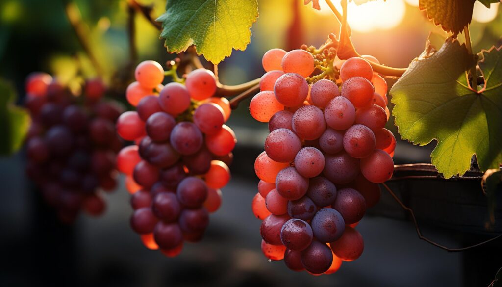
Estimate how far from the lens the single grape at (264, 106) is. -> 39.3cm
What distance is the vine stem at (470, 53) from the camera at? -> 38.3cm
Say the depth of the dark purple grape at (350, 205). -> 36.9cm
Can you tell how far the pink grape at (282, 145) is from the camera? -> 36.7cm
